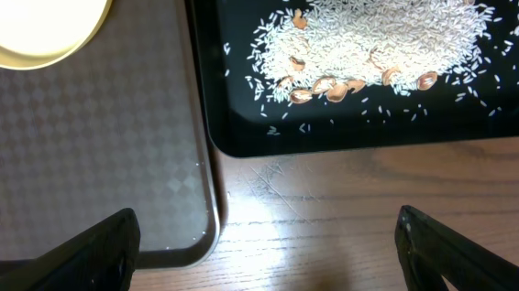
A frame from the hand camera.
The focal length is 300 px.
| sideways move to the yellow plate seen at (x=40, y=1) | Left by 21 cm |
| sensor-to-yellow plate distance | 28 cm |
| the yellow plate offset above or below gripper aim (wrist camera) | Up by 6 cm |
